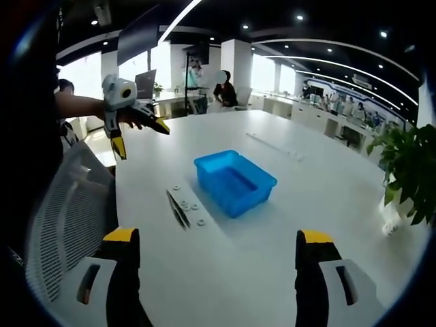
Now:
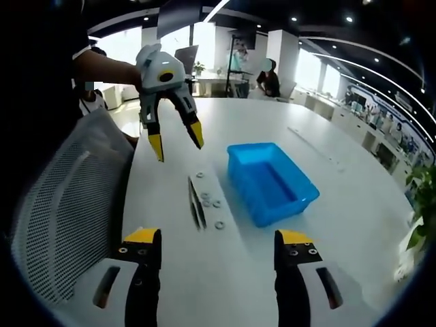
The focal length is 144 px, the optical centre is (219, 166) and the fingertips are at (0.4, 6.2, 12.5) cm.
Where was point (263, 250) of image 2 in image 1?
[242, 237]
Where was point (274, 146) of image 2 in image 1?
[233, 152]
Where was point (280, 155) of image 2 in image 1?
[239, 158]
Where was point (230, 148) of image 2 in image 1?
[196, 161]
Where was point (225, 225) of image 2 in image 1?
[205, 222]
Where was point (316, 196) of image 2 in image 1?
[274, 183]
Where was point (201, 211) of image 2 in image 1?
[183, 215]
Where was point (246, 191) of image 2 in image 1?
[216, 192]
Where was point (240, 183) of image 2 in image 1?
[210, 187]
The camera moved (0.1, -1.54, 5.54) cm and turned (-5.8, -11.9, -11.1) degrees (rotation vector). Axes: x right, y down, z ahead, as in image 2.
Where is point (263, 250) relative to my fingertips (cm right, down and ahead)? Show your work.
Match in image 1: (242, 237)
Lens distortion: too large to triangulate
Estimated depth ≈ 17.8 cm
Right of the camera ≈ 6.5 cm
Down from the camera ≈ 12.3 cm
From the fingertips = (right, down, depth) − fingertips = (6.5, 12.3, 17.8) − (0.4, 6.2, 12.5) = (6.1, 6.1, 5.3) cm
Between the fingers? no
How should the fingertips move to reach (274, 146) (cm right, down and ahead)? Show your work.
Match in image 1: (233, 152)
Lens distortion: small
With the camera's turn undone = (233, 152) rotated by (5.8, 11.9, 11.1) degrees = (269, 142)
Parallax in x = 269 − 274 = -5 px, too small to triangulate
Estimated depth ≈ 31.2 cm
Right of the camera ≈ 12.7 cm
Down from the camera ≈ -4.7 cm
From the fingertips = (right, down, depth) − fingertips = (12.7, -4.7, 31.2) − (0.4, 6.2, 12.5) = (12.3, -10.9, 18.7) cm
Between the fingers? no
